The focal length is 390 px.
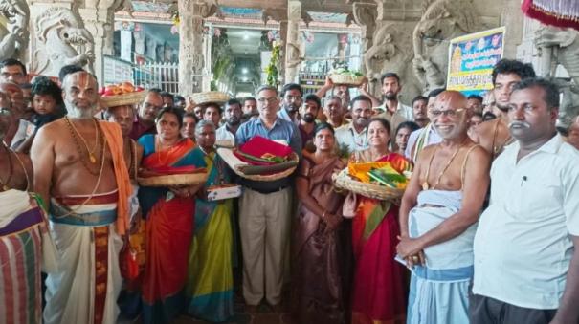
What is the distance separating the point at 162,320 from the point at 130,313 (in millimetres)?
351

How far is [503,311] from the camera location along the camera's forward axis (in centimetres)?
165

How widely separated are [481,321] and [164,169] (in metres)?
2.06

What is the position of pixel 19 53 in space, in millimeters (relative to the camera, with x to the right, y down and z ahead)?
(-3944, -1594, 5762)

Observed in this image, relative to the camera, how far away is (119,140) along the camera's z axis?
2.44 m

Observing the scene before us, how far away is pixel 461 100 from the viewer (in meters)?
2.01

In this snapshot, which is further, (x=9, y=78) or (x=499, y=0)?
(x=499, y=0)

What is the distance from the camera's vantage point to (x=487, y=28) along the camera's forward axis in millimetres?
7566

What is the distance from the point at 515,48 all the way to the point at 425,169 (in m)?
4.61

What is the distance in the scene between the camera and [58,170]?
2252mm

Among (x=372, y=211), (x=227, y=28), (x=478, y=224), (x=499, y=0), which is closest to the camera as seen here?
(x=478, y=224)

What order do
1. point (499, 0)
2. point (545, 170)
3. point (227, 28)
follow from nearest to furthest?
point (545, 170) < point (499, 0) < point (227, 28)

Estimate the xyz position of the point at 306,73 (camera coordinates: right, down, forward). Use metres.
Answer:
(0.67, -3.44, 15.25)

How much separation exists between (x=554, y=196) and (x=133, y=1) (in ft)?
49.8

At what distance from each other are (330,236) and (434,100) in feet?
4.12

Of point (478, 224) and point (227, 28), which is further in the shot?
point (227, 28)

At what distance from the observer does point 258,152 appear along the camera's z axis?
303 cm

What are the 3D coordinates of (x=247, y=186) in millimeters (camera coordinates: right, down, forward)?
(-343, 203, 3211)

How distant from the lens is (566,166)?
1.46 meters

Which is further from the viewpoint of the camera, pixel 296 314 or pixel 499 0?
pixel 499 0

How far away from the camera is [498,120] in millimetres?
2332

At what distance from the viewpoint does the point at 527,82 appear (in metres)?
1.59

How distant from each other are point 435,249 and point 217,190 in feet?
5.19
